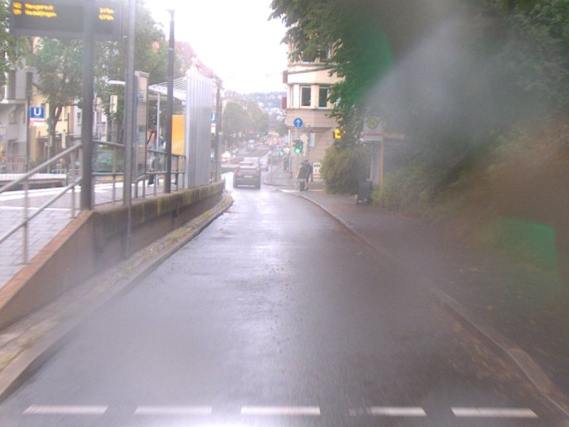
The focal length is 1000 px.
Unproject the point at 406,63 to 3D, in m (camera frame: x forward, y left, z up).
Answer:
(21.46, -2.64, 3.09)

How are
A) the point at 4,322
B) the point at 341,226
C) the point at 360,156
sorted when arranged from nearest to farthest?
the point at 4,322, the point at 341,226, the point at 360,156

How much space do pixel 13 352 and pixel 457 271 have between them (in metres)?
7.88

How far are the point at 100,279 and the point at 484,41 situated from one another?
1129 centimetres

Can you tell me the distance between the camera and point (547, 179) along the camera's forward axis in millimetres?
18069

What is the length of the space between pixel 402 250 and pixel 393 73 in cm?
494

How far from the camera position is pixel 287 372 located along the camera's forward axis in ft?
25.4

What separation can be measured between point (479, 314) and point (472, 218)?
11736mm

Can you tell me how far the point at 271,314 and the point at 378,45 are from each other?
11612mm

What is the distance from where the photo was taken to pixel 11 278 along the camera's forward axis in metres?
9.63

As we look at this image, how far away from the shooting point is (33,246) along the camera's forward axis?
35.1ft

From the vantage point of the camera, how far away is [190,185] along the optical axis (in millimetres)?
28140

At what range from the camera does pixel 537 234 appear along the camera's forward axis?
16469mm

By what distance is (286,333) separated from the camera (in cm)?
959

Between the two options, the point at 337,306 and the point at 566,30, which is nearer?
the point at 337,306

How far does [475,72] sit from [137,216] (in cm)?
762

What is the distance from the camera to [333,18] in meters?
22.6

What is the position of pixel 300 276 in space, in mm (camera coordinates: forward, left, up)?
(14314, -226, -855)

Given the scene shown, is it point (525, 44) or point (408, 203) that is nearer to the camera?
point (525, 44)

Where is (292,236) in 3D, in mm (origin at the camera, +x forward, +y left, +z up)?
(23315, -178, -493)

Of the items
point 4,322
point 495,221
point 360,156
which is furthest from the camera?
point 360,156

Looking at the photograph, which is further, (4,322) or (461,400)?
(4,322)

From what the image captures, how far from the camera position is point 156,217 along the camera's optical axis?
1889cm
